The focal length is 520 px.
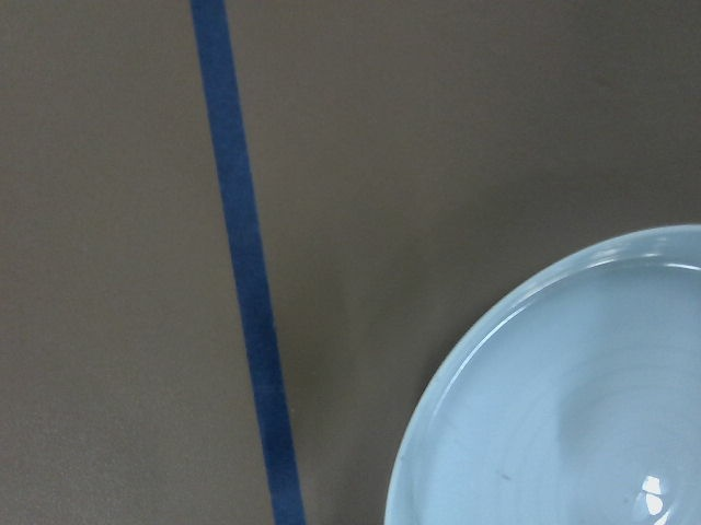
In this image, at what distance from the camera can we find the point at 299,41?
158mm

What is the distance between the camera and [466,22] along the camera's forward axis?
163 mm

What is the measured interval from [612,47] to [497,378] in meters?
0.12

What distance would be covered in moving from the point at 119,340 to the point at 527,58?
0.16 m

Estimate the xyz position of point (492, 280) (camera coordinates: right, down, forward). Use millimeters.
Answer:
(47, 3, 171)

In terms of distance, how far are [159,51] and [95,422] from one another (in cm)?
11.6

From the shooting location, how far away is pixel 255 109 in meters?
0.16

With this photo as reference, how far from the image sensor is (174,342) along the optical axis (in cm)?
16.2

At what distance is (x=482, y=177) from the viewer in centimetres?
16.8

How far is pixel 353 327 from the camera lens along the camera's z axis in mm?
168

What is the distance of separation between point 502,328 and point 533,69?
0.08 m

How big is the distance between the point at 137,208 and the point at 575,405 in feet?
0.51

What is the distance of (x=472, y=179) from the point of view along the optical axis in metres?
0.17

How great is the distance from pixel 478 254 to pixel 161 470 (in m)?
0.12

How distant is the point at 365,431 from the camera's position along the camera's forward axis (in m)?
0.17

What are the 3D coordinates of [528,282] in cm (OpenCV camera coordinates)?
(5.8, 0.3, 16.8)

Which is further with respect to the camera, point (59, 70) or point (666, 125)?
point (666, 125)

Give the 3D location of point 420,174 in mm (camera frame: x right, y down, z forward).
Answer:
(22, -31, 166)

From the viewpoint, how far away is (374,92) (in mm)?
162
